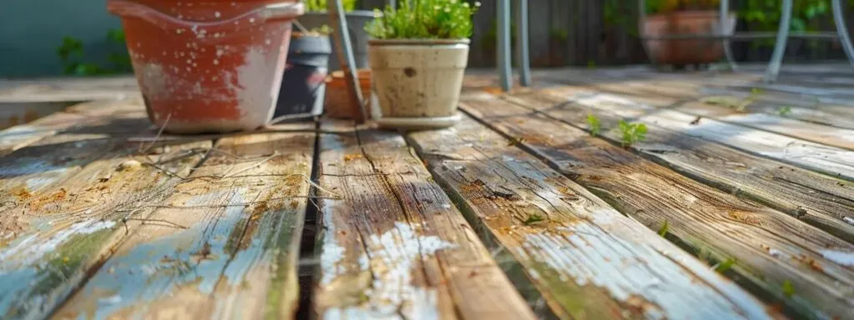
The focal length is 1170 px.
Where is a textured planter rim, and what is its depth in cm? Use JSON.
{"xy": [418, 42], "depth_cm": 185.2}
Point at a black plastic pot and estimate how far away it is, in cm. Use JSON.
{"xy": [304, 77], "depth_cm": 214.2}
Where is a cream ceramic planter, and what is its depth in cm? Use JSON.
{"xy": [419, 78], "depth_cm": 186.7}
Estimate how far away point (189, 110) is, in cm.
184.2
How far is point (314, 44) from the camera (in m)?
2.121
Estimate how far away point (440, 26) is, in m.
1.885
